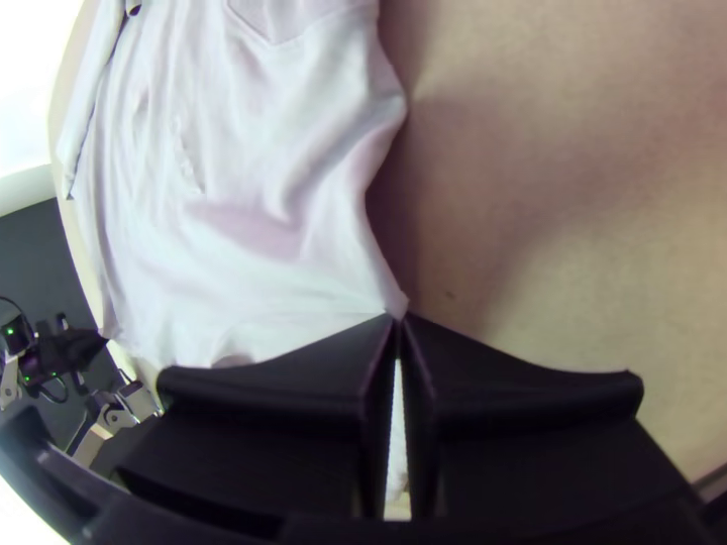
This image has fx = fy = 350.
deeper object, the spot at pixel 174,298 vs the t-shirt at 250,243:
the spot at pixel 174,298
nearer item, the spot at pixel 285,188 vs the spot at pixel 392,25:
the spot at pixel 392,25
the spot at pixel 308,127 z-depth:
4.8 inches
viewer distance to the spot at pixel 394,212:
5.1 inches
